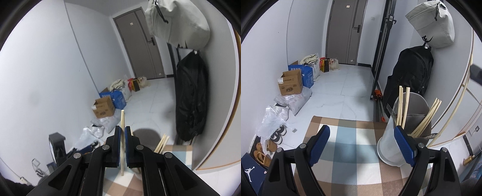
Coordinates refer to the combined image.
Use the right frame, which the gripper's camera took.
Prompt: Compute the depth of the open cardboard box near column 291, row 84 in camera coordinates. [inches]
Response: 29.1 in

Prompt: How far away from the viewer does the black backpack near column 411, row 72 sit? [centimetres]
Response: 36.7 cm

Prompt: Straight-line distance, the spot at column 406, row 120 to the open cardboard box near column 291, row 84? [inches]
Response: 40.1 in

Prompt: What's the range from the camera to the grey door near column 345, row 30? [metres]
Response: 1.717 m

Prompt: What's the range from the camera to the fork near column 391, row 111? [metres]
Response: 0.166 m

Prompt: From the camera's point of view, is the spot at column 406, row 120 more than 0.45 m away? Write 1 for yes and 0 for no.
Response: 0

